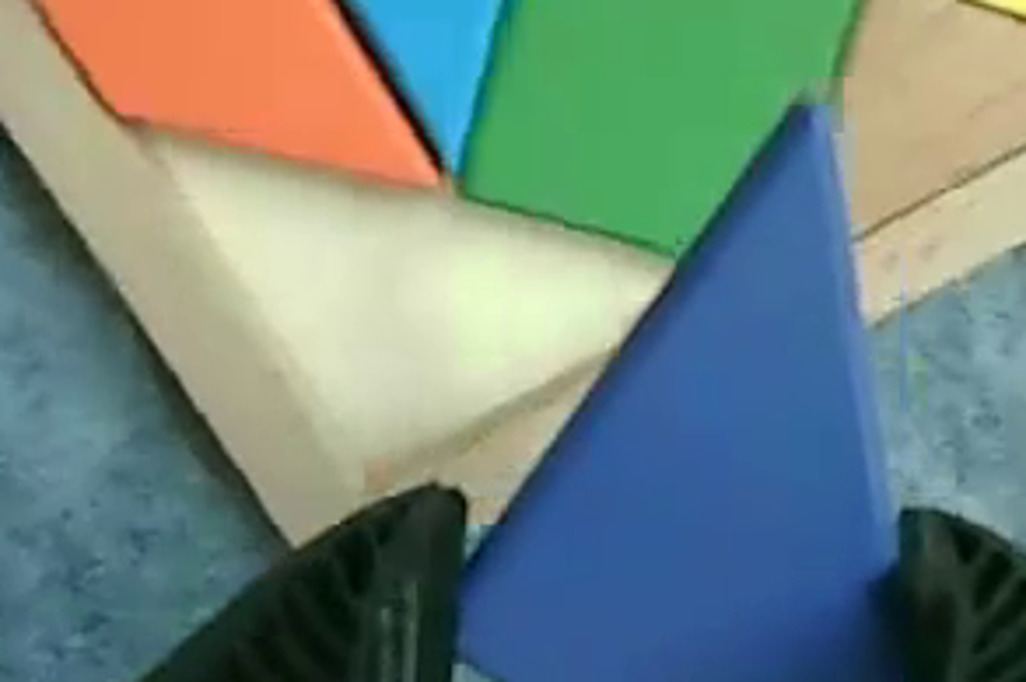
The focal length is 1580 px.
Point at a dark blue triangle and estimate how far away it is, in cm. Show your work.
Pixel: (677, 585)
Edge pixels: (481, 556), (892, 511)
Size in pixels = √((892 − 481)² + (556 − 511)²) = 413 px
Actual size ≈ 3.2 cm
Distance from the camera = focal length × actual size / size in pixels = 1580 × 3.2 / 413 = 12.2 cm
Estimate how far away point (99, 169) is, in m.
0.166
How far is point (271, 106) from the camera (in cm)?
16.5
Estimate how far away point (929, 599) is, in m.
0.116
